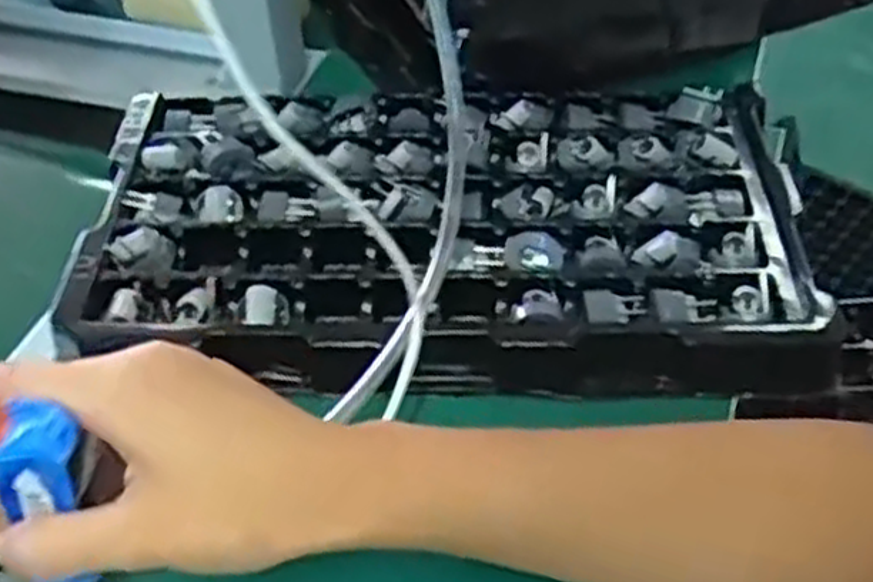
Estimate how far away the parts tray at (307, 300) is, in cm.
53.2
